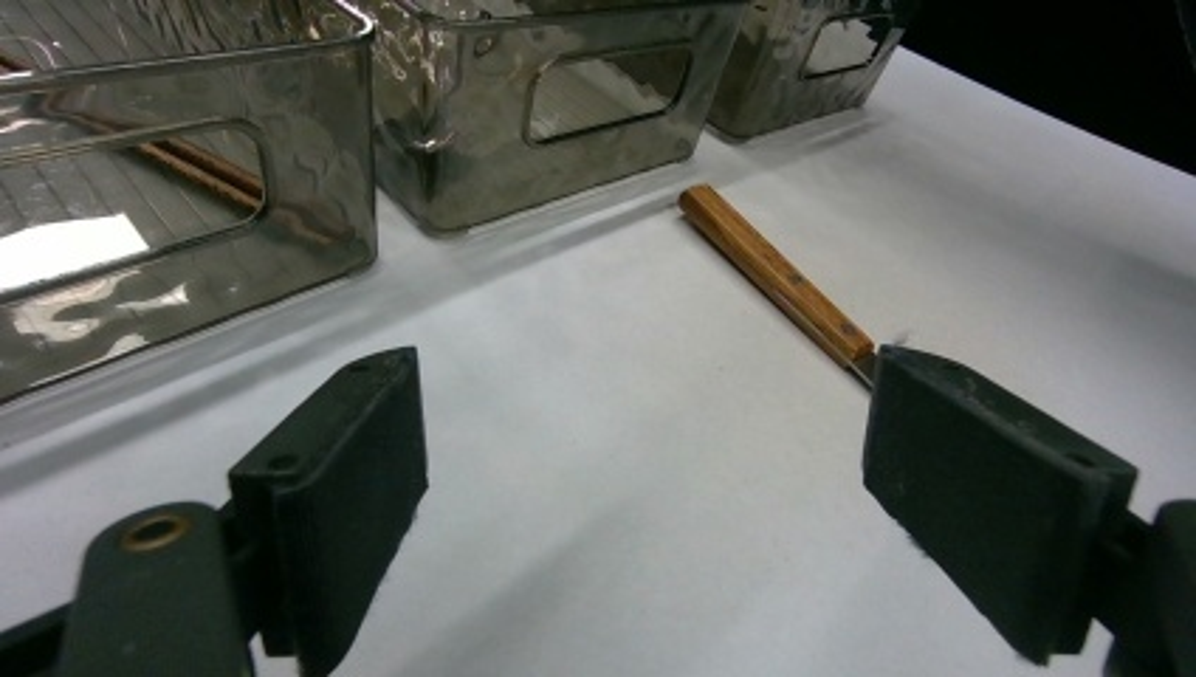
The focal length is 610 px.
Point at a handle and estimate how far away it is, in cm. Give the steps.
Position in the image: (712, 215)
Endpoints: (685, 191), (859, 356)
Apparent span = √((859 − 685)² + (356 − 191)²) = 240 px
Real span ≈ 9.6 cm
Depth = focal length × real span ÷ apparent span = 610 × 9.6 ÷ 240 = 24.4 cm
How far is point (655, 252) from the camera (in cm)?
24.6
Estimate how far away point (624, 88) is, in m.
0.33
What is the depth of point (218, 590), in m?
0.05
